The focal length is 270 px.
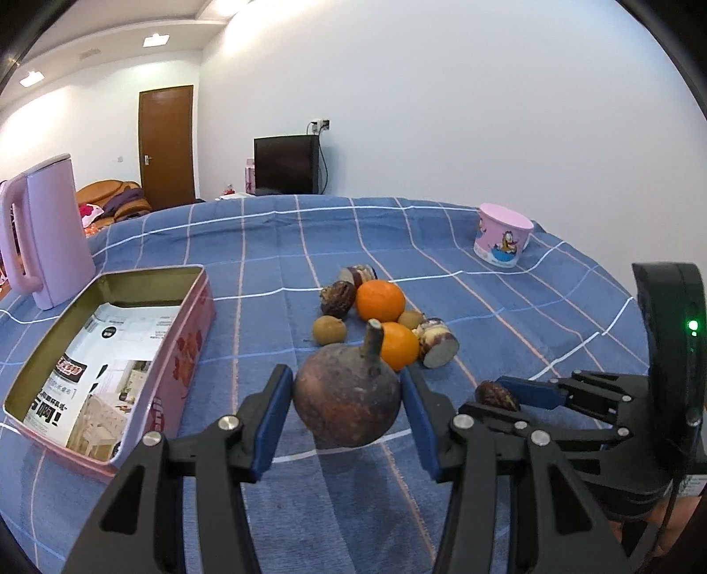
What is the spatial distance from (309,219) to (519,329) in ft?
1.08

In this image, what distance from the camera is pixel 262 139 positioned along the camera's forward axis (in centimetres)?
171.2

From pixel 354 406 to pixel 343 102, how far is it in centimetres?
171.6

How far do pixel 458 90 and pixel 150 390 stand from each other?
4.425ft

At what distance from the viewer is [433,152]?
3.512 feet

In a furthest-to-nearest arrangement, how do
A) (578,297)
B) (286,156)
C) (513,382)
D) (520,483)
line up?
(286,156)
(578,297)
(513,382)
(520,483)

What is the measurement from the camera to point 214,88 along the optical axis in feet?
7.70

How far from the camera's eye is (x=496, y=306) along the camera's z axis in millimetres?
280

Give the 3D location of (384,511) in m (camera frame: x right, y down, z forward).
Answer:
(0.020, 0.111, 0.110)

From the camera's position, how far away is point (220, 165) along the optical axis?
2.76m

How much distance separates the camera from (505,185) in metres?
0.89

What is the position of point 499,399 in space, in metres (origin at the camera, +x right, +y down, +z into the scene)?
(0.098, 0.062, 0.144)

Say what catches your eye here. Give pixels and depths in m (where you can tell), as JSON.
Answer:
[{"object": "open pink tin", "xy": [185, 353], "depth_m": 0.170}, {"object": "pink kettle", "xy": [49, 229]}, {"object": "stem", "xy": [373, 340], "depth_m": 0.107}]

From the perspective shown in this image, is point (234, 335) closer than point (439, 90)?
Yes

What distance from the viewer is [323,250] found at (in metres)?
0.38

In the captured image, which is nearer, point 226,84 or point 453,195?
point 453,195

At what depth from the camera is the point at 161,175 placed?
3021mm

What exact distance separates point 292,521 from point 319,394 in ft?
0.25
